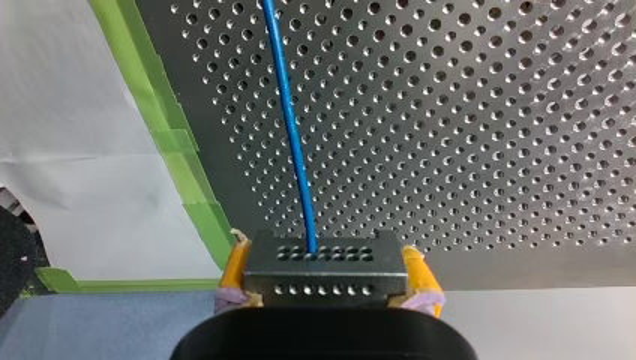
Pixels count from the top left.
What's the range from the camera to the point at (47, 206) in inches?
Roughly 22.2 in from the viewpoint.
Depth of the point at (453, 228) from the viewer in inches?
The camera is 17.6 in from the point at (453, 228).
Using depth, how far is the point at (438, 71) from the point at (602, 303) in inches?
Straight line: 12.8 in.
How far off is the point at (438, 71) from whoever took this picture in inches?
Close to 13.6 in.
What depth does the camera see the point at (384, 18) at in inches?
The point at (384, 18) sits about 12.9 in away.
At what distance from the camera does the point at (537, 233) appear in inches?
16.9 in or so.
